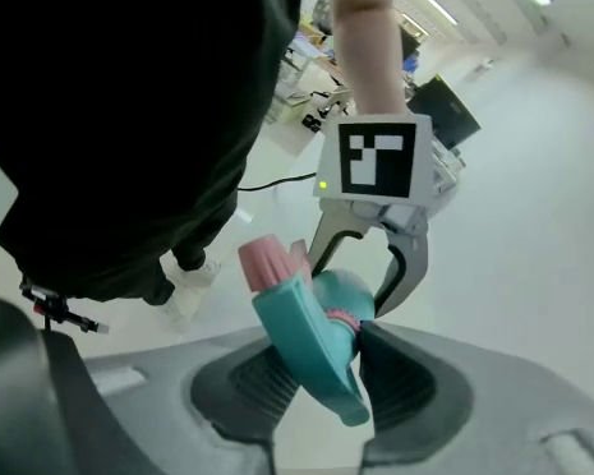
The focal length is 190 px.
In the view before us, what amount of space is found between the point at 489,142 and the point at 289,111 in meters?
1.920

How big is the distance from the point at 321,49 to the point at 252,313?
1625mm

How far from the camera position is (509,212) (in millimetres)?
805

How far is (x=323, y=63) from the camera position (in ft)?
3.239

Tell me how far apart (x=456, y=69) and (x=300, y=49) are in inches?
127.64

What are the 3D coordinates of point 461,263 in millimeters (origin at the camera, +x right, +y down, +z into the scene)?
(1132, 205, 1043)

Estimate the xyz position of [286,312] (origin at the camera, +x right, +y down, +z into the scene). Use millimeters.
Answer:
(-4, 26, 65)

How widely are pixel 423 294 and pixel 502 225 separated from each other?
3.379 feet

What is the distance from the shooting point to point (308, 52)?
0.947 metres

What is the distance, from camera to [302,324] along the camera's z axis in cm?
6.5

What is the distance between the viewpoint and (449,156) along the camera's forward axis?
125.2cm

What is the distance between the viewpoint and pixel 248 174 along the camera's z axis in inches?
53.35

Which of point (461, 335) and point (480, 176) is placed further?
point (480, 176)

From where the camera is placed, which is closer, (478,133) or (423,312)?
(423,312)

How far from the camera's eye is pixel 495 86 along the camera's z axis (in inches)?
42.18

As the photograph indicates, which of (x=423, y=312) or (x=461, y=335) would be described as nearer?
(x=423, y=312)

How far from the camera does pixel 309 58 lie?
95.5 cm

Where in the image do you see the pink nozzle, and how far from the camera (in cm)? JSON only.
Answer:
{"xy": [267, 263], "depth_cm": 6.6}
